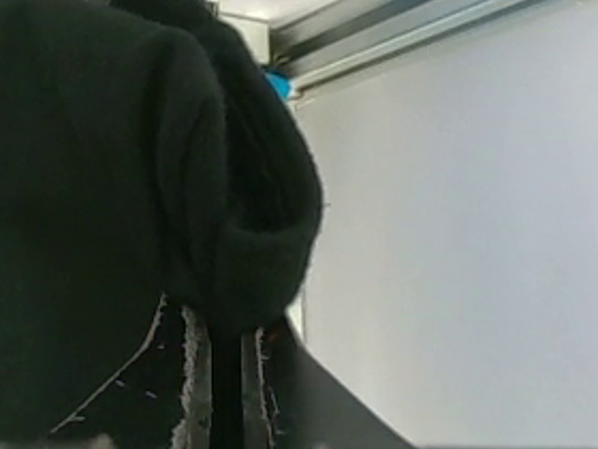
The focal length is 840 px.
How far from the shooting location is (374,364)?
402mm

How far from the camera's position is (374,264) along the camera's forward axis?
404 mm

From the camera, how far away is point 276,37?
42.8 cm

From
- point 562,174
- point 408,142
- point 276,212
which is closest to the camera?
point 276,212

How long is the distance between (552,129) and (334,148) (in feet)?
0.424

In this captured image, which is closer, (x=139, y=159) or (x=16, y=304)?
(x=139, y=159)

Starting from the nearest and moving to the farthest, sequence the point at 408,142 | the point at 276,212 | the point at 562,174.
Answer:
the point at 276,212 < the point at 562,174 < the point at 408,142

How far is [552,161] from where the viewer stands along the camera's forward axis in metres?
0.325

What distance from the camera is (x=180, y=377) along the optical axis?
9.9 cm

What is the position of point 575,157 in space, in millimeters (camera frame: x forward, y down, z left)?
(317, -25, -102)

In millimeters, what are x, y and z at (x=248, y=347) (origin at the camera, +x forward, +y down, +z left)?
(111, 16, 7)

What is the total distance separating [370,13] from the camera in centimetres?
38.0

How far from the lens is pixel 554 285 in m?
0.324

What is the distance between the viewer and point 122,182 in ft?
0.442

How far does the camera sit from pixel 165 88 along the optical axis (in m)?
0.126

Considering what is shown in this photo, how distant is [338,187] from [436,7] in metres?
0.110

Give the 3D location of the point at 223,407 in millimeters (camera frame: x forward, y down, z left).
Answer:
(93, 20, 8)

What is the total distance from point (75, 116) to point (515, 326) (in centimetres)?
23.7

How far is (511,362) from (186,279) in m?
0.242

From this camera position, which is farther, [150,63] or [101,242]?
[101,242]

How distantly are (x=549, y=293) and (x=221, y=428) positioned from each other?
25.7cm

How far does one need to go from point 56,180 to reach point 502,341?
228 mm
